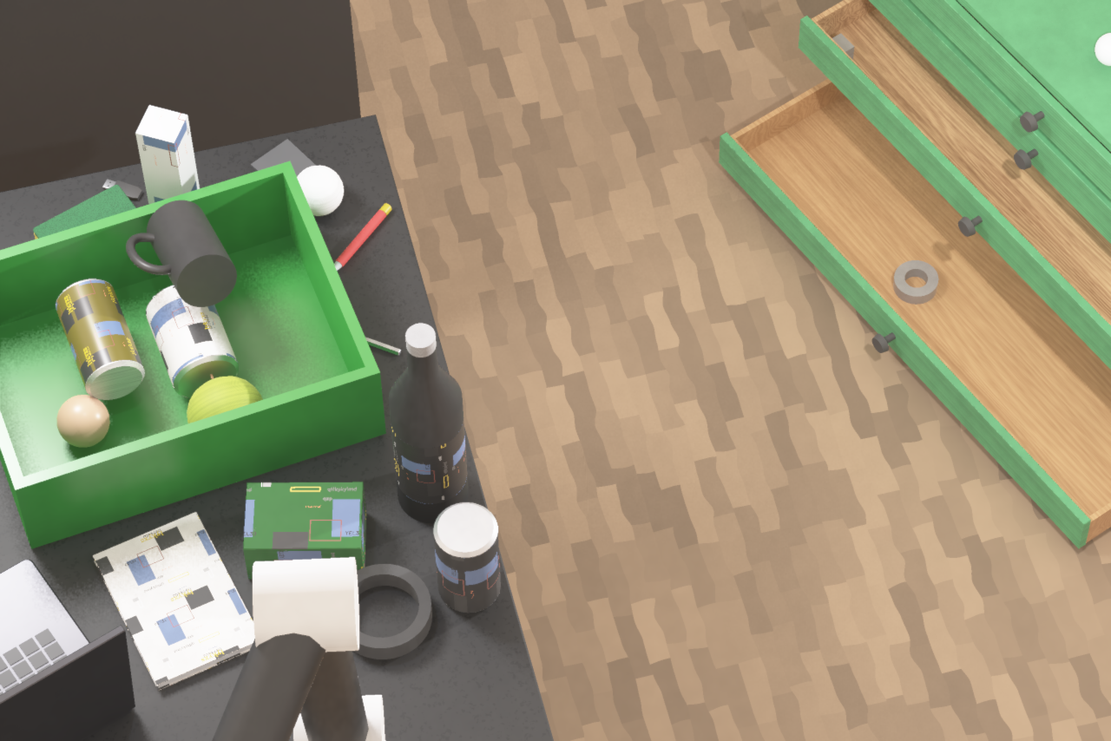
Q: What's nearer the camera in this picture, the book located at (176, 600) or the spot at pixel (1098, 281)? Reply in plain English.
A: The book located at (176, 600).
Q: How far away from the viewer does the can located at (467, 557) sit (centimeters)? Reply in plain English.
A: Somewhere near 353 centimeters.
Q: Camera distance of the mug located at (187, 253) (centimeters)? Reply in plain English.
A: Maybe 370 centimeters.
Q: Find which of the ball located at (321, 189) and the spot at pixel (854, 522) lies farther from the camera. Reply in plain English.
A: The spot at pixel (854, 522) is more distant.
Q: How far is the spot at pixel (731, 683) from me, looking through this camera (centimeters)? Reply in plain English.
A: Its depth is about 448 centimeters.
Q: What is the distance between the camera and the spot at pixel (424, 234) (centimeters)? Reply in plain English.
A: Estimated at 488 centimeters.
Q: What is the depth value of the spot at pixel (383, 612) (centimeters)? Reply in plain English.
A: The depth is 364 centimeters.
